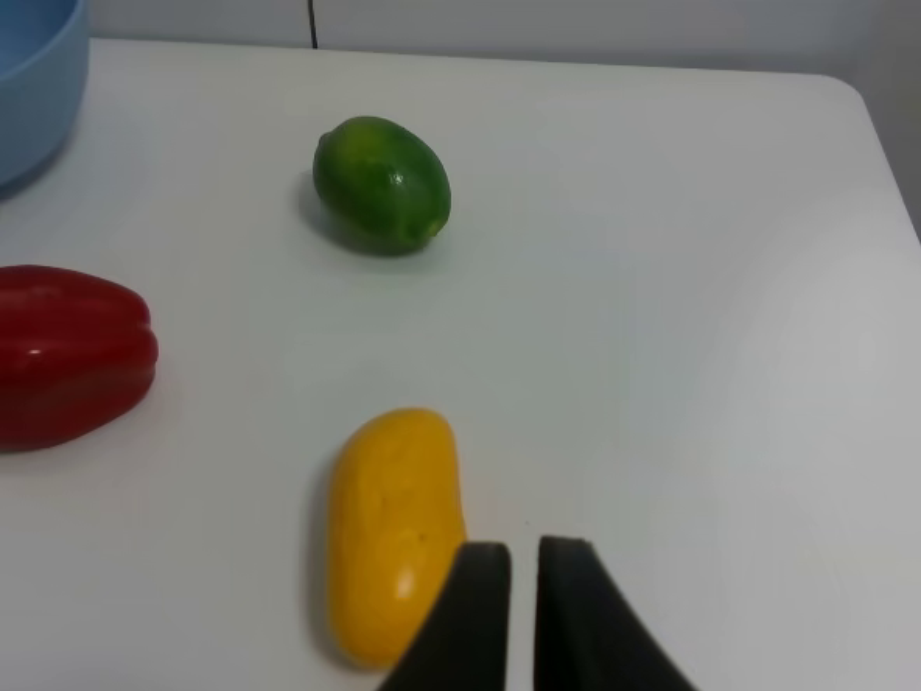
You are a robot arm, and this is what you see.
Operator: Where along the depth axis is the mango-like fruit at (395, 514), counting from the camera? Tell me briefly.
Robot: 0.379 m.
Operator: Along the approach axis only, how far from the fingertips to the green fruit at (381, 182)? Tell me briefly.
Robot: Estimated 0.408 m.
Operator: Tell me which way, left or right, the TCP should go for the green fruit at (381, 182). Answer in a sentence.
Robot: The answer is left.
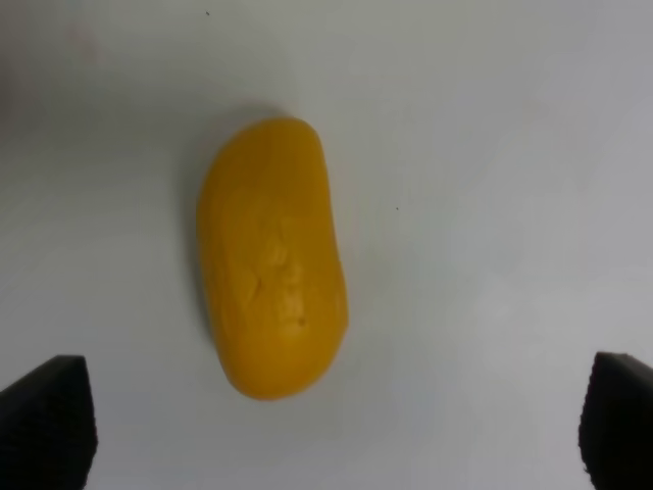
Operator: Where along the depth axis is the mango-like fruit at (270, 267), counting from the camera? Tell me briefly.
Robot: 0.233 m.
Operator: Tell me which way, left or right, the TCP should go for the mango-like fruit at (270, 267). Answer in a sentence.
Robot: The answer is left.
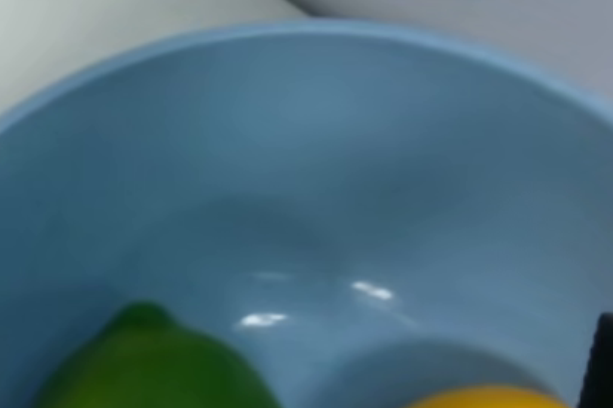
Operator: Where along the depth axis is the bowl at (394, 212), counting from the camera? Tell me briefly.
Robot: 0.225 m.
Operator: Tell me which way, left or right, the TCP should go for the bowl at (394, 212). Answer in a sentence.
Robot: The answer is right.
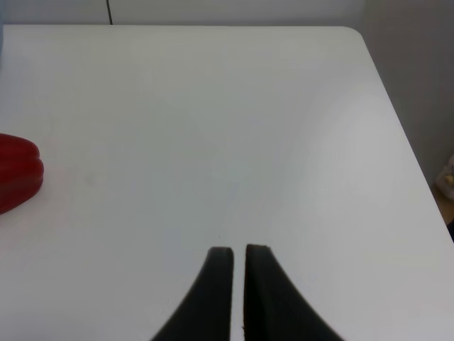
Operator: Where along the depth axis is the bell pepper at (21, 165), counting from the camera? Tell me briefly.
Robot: 0.433 m.
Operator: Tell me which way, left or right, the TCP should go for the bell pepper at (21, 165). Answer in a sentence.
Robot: The answer is left.
